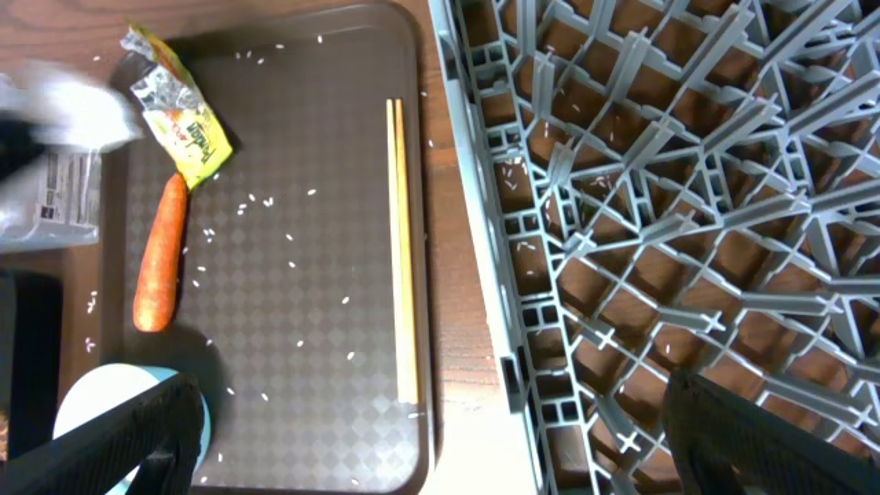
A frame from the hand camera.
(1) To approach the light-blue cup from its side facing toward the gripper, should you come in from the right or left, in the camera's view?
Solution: Right
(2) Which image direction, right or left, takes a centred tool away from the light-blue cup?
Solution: Right
